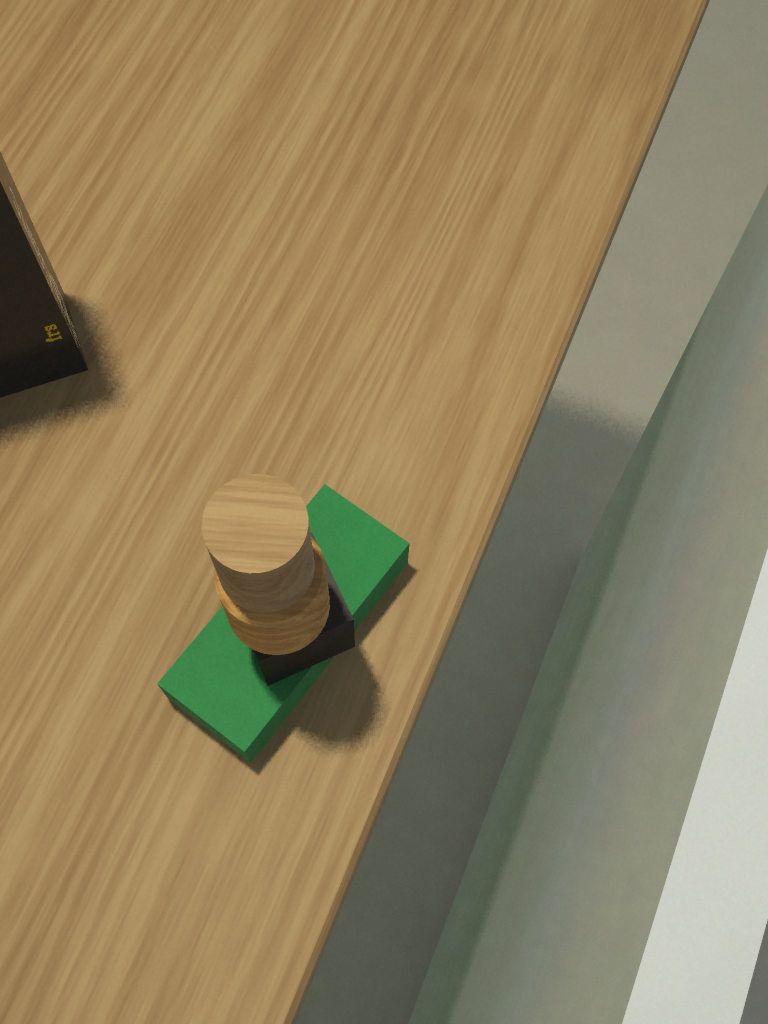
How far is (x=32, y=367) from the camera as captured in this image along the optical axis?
0.41 meters

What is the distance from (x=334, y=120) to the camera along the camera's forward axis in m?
0.47

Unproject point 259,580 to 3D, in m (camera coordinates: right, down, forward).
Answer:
(-0.031, 0.017, 0.283)

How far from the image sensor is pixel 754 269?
52.0 centimetres

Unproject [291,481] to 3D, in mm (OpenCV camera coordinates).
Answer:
(-33, -11, 411)

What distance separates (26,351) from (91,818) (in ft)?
0.53

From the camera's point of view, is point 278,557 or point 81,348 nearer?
point 278,557

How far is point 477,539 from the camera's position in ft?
1.32

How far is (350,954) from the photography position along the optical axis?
1.05 metres

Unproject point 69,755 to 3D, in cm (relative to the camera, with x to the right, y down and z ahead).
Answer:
(-10.3, 8.0, 37.4)

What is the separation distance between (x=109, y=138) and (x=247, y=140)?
5.6 centimetres

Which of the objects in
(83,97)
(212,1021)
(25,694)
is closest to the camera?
(212,1021)

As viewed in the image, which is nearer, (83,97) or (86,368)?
(86,368)

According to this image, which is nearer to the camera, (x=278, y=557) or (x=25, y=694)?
(x=278, y=557)

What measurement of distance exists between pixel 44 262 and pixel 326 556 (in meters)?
0.14

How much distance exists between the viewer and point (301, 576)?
0.974 feet

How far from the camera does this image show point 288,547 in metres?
0.28

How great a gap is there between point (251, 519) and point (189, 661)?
0.10 m

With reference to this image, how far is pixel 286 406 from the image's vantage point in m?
0.42

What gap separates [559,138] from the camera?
470 millimetres

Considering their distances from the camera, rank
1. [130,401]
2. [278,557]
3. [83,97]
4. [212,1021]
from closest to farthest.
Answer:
[278,557] → [212,1021] → [130,401] → [83,97]

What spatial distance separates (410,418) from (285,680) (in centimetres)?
11.3
